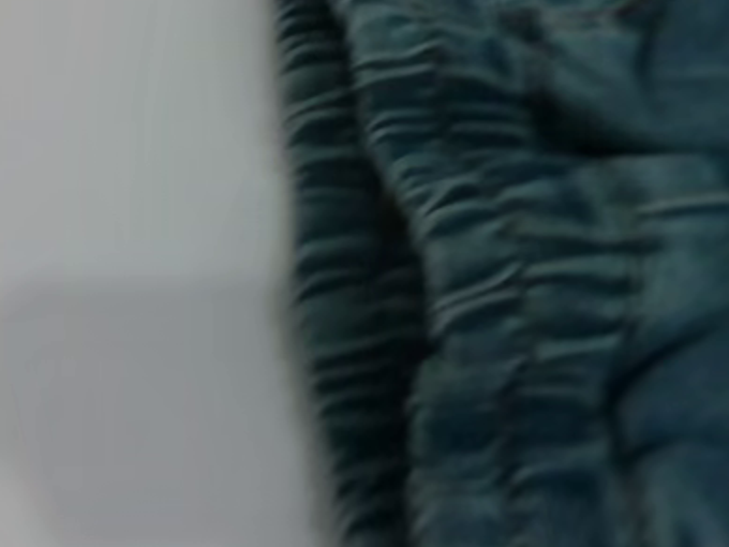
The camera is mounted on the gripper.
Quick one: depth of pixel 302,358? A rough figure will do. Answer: 216 mm
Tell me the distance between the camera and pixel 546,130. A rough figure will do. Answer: 231 mm
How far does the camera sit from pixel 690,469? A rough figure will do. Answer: 216 mm
